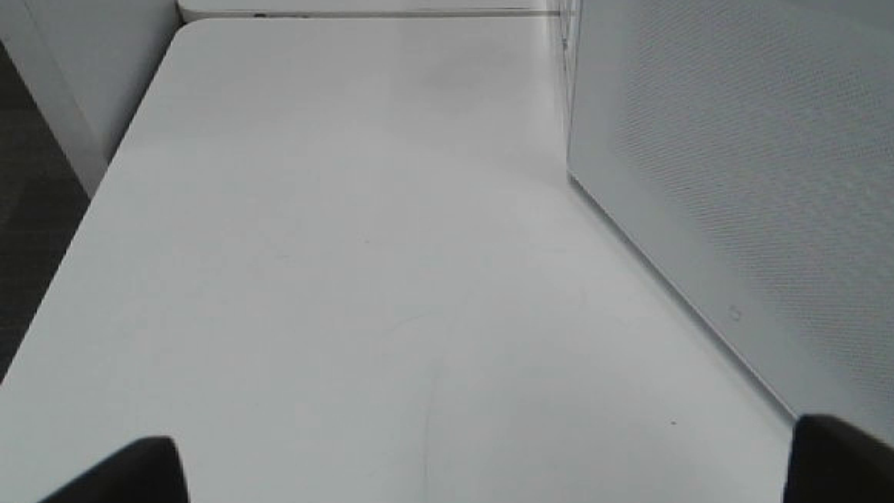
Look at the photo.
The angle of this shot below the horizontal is 45 degrees.
